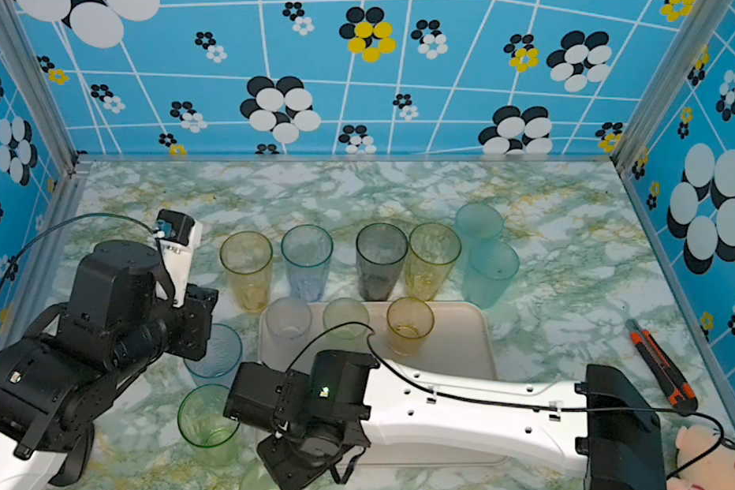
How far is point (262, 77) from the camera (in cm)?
112.8
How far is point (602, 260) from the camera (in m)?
1.064
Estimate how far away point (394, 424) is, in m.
0.493
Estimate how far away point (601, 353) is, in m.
0.952
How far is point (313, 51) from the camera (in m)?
1.083
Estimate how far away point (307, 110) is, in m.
1.189
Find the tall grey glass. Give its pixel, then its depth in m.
(381, 250), 0.978 m
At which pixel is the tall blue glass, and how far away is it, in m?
(307, 248), 0.984 m
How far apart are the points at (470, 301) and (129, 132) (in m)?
0.771
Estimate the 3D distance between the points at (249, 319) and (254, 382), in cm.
42.0
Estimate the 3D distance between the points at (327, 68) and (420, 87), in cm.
18.7
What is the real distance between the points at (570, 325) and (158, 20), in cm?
89.1
